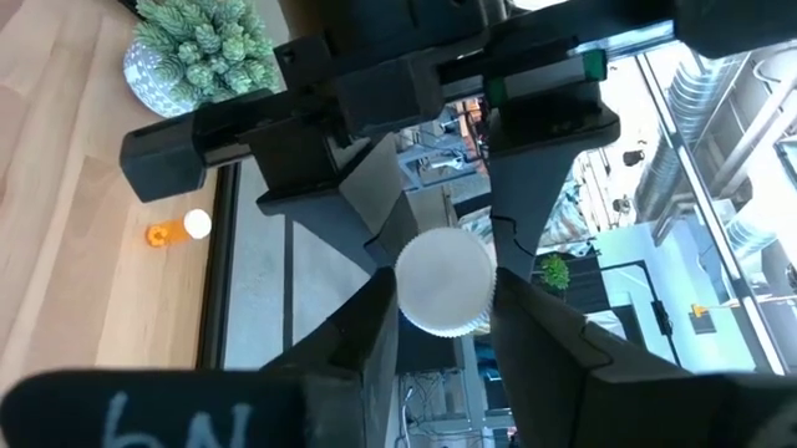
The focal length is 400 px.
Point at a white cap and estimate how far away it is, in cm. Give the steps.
Location: (443, 265)
Edges: (445, 228), (445, 336)
Size in pixels = 336 - 228 = 108 px
True size ≈ 2.8 cm
Distance = focal length · true size / size in pixels = 400 · 2.8 / 108 = 10.4 cm
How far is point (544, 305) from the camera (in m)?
0.081
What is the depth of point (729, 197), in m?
3.301
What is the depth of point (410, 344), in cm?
279.6
